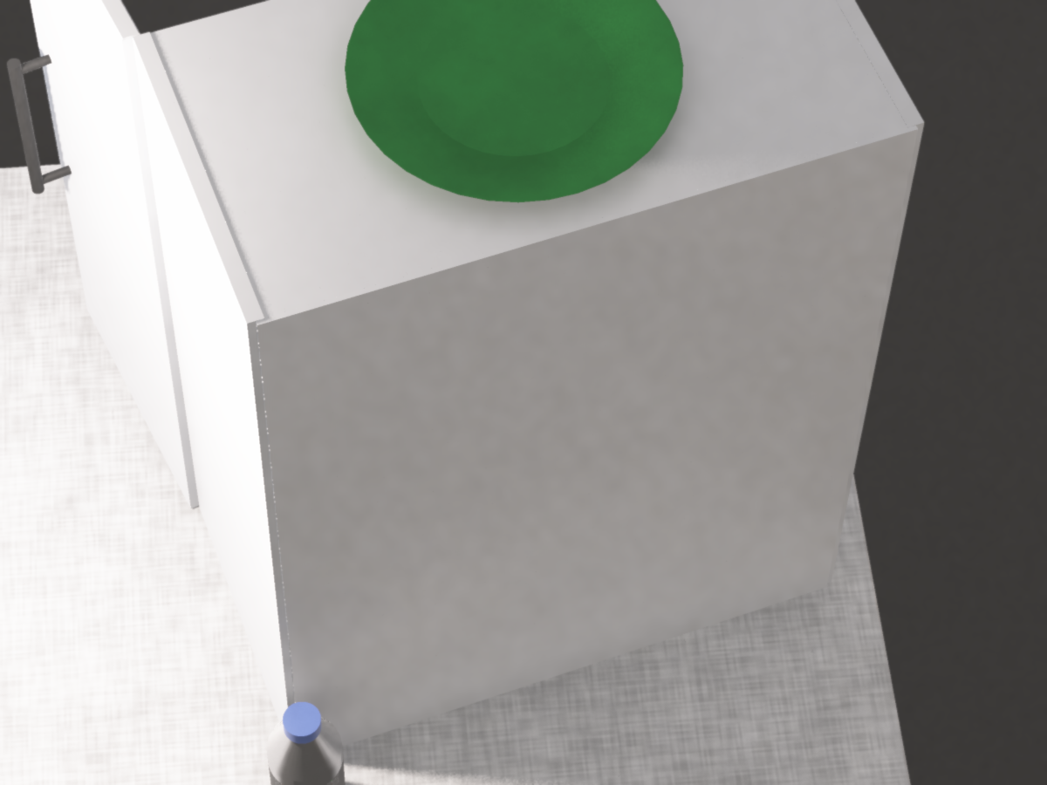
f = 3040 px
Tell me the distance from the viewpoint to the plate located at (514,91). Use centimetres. I'd say 210 centimeters.
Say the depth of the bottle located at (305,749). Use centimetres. 238 centimeters.
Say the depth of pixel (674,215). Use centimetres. It's about 207 centimeters away.
